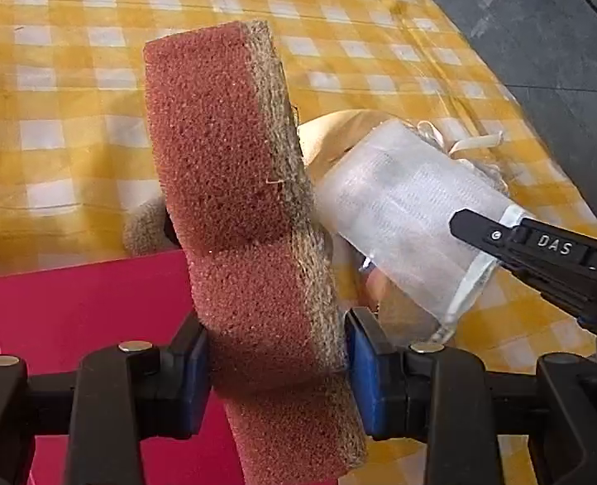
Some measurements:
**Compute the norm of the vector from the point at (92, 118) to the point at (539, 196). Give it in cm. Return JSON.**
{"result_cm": 41.2}

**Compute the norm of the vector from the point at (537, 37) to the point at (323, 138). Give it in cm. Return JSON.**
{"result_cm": 161.4}

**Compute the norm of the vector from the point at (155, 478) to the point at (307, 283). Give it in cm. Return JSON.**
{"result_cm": 11.4}

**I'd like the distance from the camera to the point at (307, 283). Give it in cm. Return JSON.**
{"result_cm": 12.5}

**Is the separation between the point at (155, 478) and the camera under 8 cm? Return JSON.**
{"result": false}

